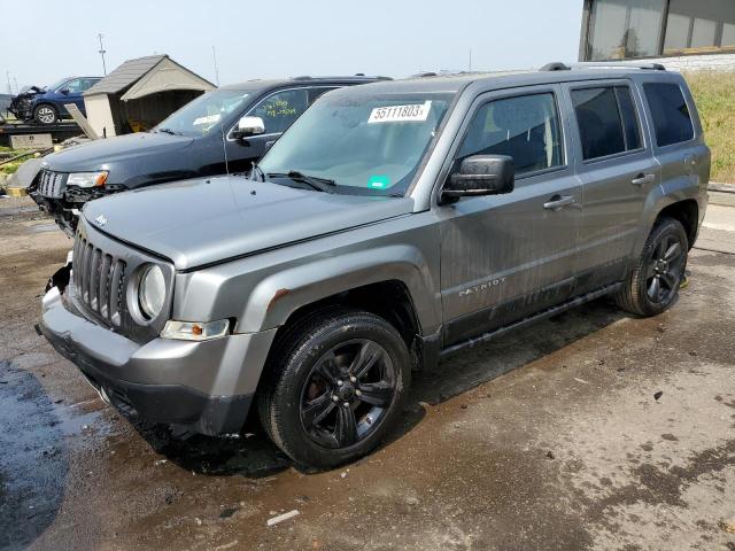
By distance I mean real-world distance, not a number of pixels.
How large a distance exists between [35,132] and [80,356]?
18.3 meters

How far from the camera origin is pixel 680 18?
16.0 metres

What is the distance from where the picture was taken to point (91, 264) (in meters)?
3.09

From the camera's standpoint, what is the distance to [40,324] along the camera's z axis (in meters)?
3.33

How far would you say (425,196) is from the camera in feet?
10.5

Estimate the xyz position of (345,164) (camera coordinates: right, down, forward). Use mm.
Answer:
(-129, -641, 3576)

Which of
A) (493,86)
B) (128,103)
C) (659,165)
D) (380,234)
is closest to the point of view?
(380,234)

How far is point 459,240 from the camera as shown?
3.33m

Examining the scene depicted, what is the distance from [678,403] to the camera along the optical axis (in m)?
3.74

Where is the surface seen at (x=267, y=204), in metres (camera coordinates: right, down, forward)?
(-0.51, -0.36, 3.13)

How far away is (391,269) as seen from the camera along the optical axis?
3.02 meters

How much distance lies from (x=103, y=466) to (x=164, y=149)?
388 cm

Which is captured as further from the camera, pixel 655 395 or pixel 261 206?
pixel 655 395

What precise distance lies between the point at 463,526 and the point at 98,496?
1737 mm

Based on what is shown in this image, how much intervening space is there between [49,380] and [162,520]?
1897mm

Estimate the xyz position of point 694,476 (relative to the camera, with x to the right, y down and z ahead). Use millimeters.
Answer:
(1597, 985, 3023)

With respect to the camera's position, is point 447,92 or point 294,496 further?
point 447,92

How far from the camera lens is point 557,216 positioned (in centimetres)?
382

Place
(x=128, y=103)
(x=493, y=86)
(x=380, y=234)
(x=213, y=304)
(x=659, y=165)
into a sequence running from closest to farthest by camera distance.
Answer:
(x=213, y=304), (x=380, y=234), (x=493, y=86), (x=659, y=165), (x=128, y=103)

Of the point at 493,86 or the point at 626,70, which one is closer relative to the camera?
the point at 493,86

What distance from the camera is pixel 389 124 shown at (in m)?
3.58

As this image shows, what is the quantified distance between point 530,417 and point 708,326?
223 cm

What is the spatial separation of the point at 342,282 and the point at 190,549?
1.31 meters
